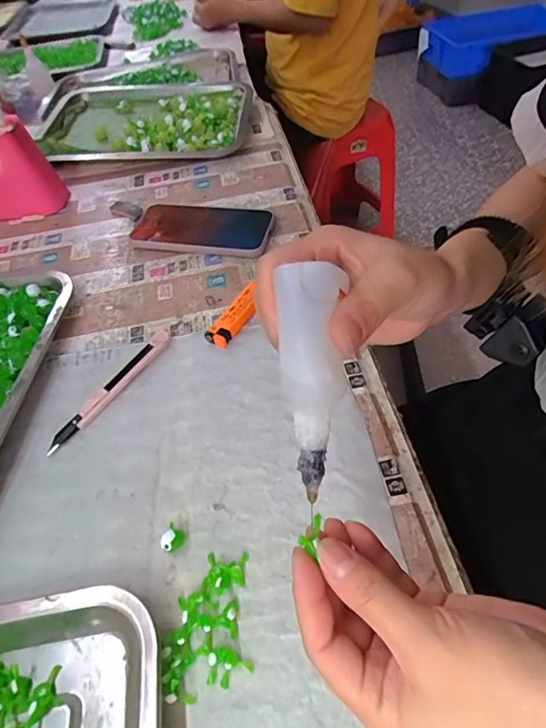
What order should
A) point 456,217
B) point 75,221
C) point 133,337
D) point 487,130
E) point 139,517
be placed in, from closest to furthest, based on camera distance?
point 139,517 < point 133,337 < point 75,221 < point 456,217 < point 487,130

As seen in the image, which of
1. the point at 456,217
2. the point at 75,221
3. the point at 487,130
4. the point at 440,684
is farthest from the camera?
the point at 487,130

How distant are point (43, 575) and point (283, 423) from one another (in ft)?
0.65

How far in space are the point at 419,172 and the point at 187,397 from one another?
6.978ft

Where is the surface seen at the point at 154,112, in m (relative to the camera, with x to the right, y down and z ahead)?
(-0.189, -0.401, 0.718)

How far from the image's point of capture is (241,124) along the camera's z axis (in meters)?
0.67

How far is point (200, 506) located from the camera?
1.068ft

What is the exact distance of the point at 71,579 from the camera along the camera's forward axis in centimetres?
30.4

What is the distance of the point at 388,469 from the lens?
0.33 metres

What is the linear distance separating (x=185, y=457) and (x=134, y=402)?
7.5 cm

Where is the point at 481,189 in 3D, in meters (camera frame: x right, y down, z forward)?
(0.919, -0.771, 1.982)

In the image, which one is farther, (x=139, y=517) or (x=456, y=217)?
(x=456, y=217)

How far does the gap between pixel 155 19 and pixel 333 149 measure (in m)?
0.56

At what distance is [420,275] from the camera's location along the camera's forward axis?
20.8cm

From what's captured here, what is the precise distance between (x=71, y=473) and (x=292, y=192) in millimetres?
419

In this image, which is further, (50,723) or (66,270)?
(66,270)

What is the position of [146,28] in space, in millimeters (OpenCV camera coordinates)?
(-317, -842, 1127)

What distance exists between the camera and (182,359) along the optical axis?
415mm

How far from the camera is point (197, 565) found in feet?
0.98

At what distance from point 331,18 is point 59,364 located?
101.1 centimetres

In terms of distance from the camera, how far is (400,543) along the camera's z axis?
0.966ft

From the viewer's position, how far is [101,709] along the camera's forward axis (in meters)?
0.26

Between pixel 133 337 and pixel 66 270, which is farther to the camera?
pixel 66 270
